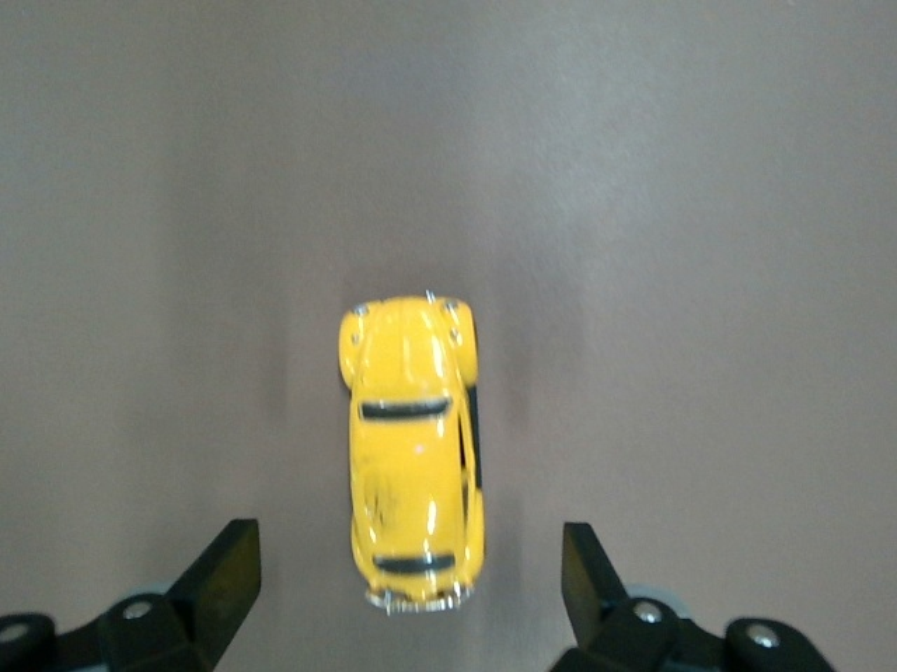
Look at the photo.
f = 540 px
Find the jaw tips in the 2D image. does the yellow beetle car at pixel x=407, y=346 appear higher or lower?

higher

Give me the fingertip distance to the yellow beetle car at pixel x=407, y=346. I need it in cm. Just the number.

5.8

